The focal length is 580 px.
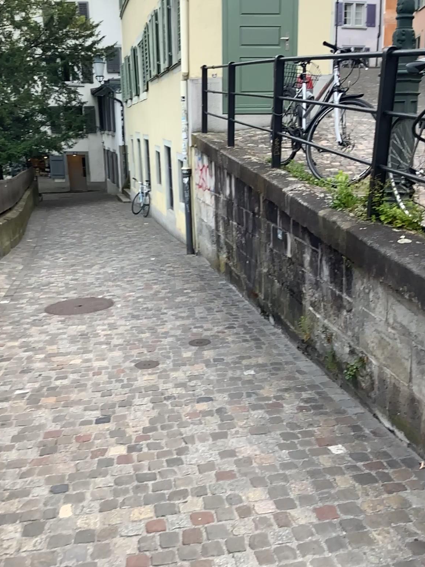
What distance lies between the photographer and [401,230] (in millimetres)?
3212

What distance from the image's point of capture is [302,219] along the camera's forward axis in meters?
4.09

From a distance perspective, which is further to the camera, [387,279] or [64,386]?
[64,386]

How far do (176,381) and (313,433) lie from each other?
1172mm

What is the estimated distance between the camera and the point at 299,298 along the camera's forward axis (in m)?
4.64

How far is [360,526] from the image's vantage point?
243cm

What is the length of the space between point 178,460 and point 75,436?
70 cm

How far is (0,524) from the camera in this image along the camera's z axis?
2.60m

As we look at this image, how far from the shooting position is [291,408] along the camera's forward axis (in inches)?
141

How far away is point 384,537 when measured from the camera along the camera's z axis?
2.35m

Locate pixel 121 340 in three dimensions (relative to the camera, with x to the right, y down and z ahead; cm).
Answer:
(-78, 48, 503)

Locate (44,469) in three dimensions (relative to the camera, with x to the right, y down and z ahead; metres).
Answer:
(-0.86, 0.94, 3.03)

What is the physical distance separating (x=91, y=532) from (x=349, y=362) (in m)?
1.96

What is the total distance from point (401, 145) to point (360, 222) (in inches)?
20.9

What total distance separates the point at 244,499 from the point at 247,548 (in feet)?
1.10

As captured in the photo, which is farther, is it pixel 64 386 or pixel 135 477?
pixel 64 386

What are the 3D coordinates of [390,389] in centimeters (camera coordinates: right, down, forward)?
(98, 58, 322)

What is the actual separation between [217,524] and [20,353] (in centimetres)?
287

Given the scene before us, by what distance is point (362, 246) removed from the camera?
3257 mm

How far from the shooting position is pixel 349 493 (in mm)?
2665
